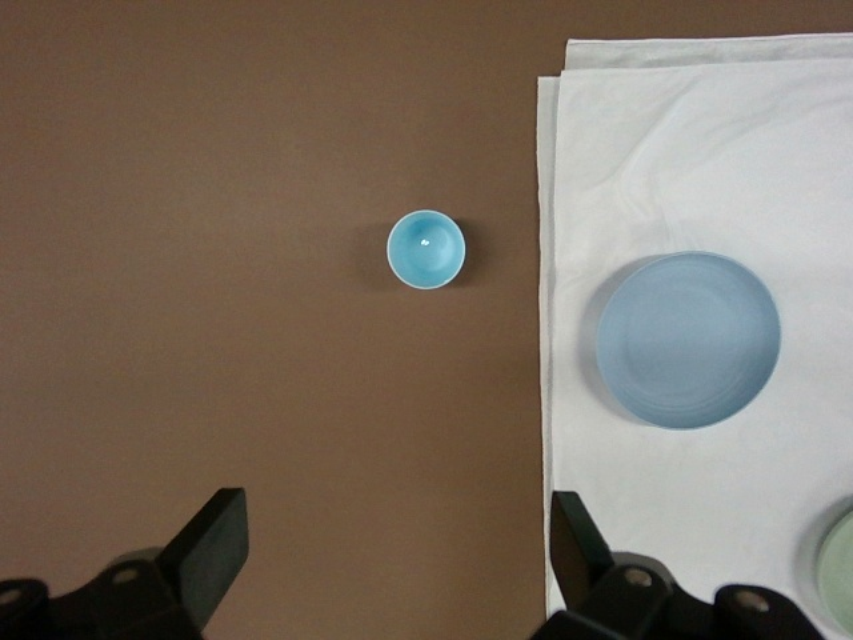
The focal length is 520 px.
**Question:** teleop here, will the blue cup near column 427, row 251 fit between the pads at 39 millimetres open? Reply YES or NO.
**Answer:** NO

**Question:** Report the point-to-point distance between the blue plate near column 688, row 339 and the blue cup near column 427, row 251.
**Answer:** around 304 millimetres

